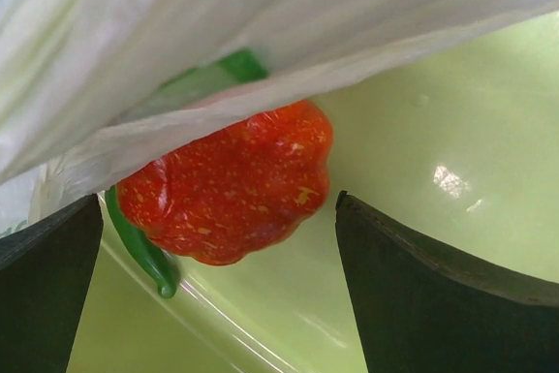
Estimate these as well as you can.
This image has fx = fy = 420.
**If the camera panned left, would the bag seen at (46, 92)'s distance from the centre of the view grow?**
No

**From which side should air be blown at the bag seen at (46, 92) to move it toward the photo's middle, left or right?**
Left

